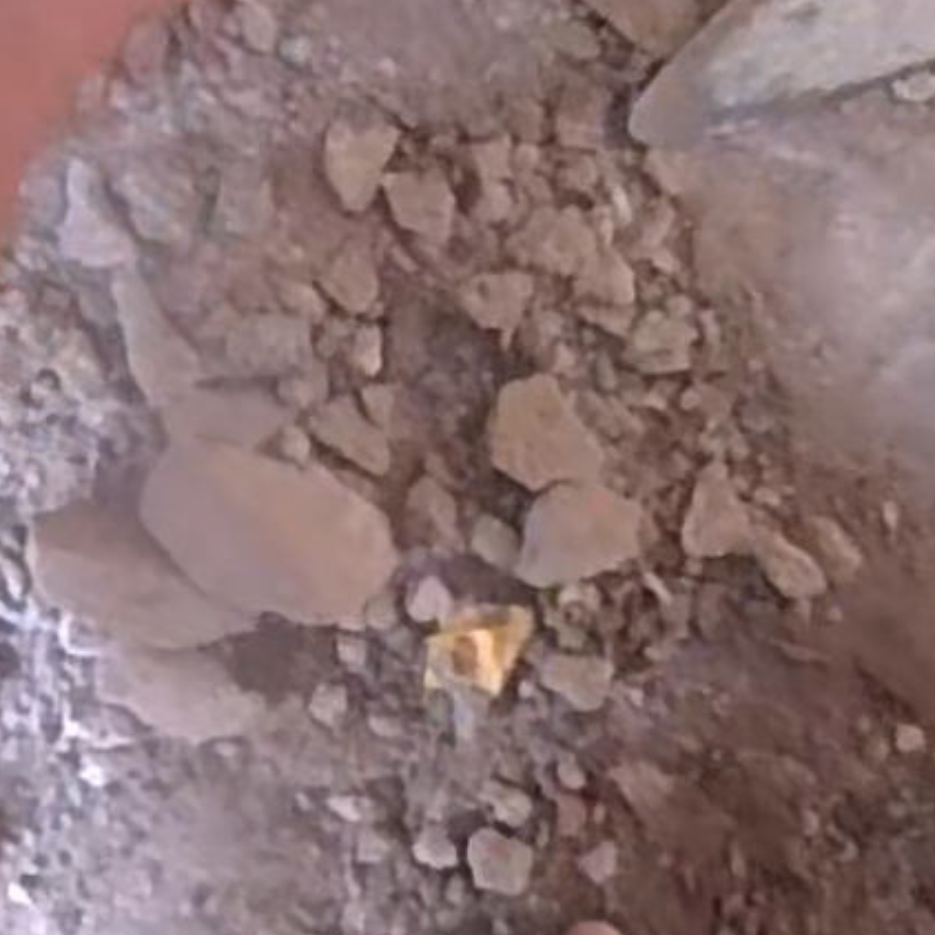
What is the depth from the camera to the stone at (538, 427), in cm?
56.6
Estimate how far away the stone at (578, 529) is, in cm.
57.6
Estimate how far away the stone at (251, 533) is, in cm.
55.2
